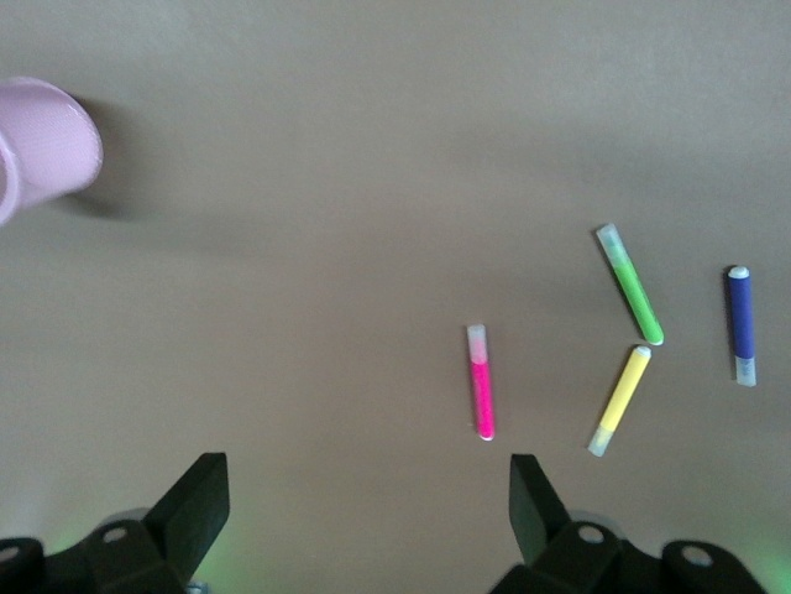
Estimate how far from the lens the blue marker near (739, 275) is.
Estimated at 413 millimetres.
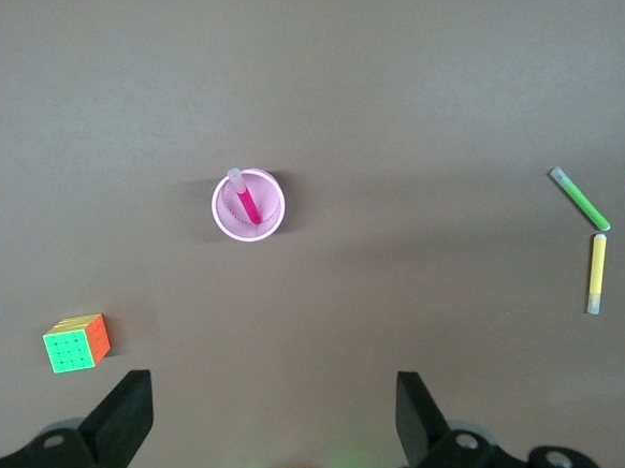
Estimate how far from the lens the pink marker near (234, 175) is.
Estimated at 498 millimetres.
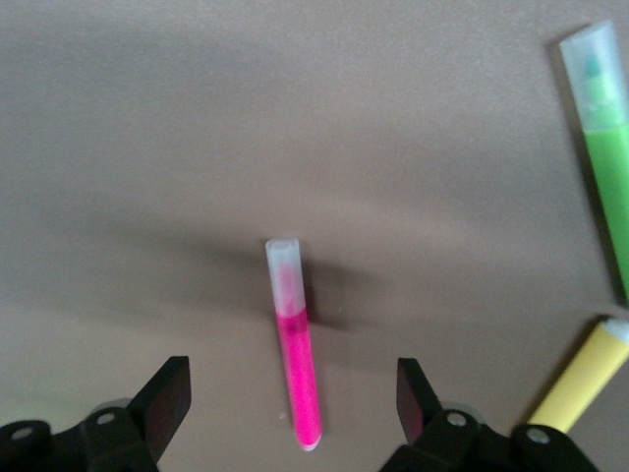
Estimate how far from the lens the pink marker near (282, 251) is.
Estimated at 178 millimetres.
